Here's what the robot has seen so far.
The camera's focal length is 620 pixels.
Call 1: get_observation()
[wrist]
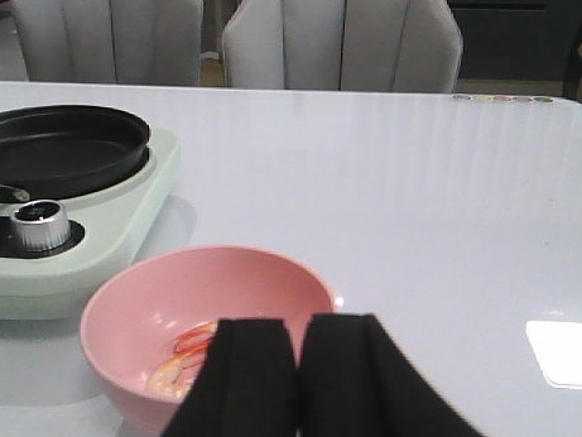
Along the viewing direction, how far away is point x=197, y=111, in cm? 80.4 centimeters.
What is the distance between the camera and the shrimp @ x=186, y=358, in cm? 36.5 centimeters.
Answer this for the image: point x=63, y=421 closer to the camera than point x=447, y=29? Yes.
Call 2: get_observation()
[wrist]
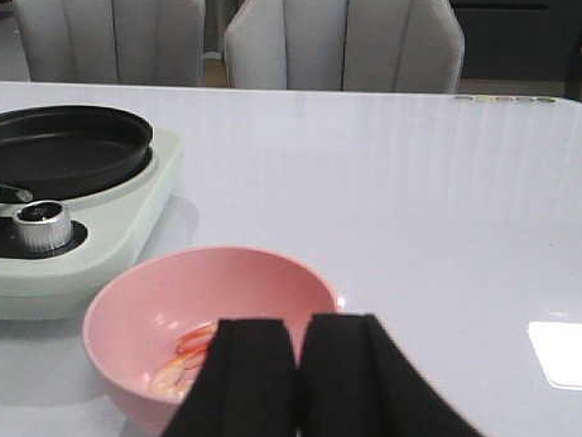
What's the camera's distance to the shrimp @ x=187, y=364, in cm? 36.2 centimeters.
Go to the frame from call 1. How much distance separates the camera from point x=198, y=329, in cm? 38.1 centimeters.
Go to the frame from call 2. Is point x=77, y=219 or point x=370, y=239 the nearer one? Point x=77, y=219.
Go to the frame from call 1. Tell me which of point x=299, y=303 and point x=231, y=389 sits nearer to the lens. Point x=231, y=389.
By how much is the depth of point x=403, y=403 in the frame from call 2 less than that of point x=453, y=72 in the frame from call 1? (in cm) 111.0 centimeters.
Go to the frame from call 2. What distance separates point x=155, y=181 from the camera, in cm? 47.4 centimeters.
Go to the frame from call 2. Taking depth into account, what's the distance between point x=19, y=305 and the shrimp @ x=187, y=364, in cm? 10.7 centimeters.
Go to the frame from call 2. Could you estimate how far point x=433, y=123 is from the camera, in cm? 78.0 centimeters.
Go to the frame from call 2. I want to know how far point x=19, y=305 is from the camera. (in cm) 37.1 centimeters.
